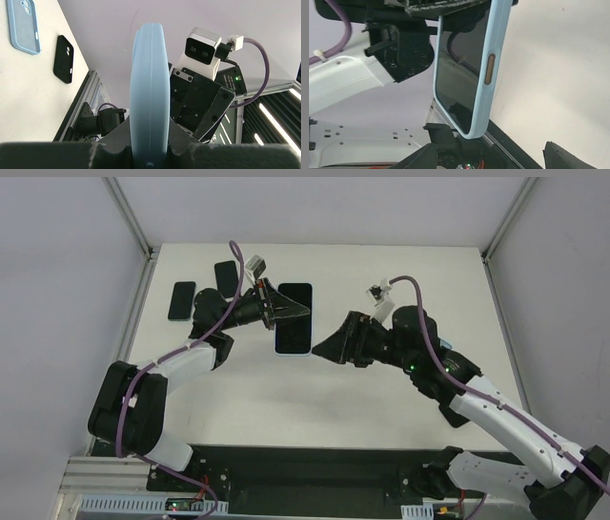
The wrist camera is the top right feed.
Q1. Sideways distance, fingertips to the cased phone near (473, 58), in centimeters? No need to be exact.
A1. Looks like 1cm left.

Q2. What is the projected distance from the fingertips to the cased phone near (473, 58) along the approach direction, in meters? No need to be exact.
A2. About 0.05m along the axis.

